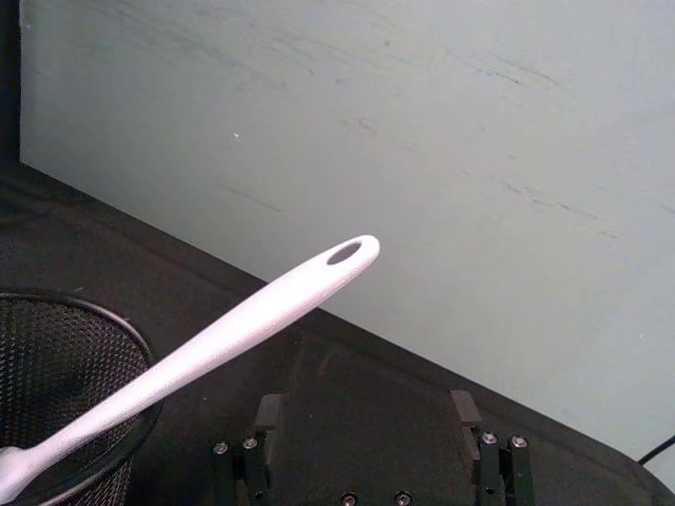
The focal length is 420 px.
Guess how far the spot at pixel x=535, y=109 is from the lens. Report lengths in inches. roughly 22.4 inches
Is the spot at pixel x=55, y=65 or is the spot at pixel x=411, y=111 the farther one from the camera? the spot at pixel x=55, y=65
Estimate the distance that separates the spot at pixel x=431, y=123 and the spot at pixel x=181, y=238. Report lengths in inches. roughly 19.3 inches
